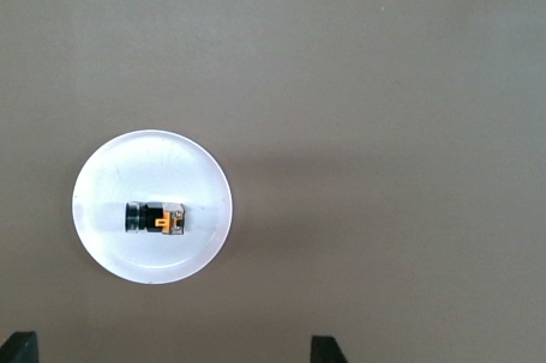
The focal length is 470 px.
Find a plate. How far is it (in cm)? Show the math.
Location: (143, 164)
Opposite edges: (96, 151), (208, 262)
Apparent span = sqrt((208 - 96)^2 + (262 - 151)^2) = 158 px
Physical span ≈ 18.4 cm
Depth = focal length * physical span / apparent span = 470 * 18.4 / 158 = 54.7 cm
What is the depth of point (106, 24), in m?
0.516
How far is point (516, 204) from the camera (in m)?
0.564
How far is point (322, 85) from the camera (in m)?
0.533
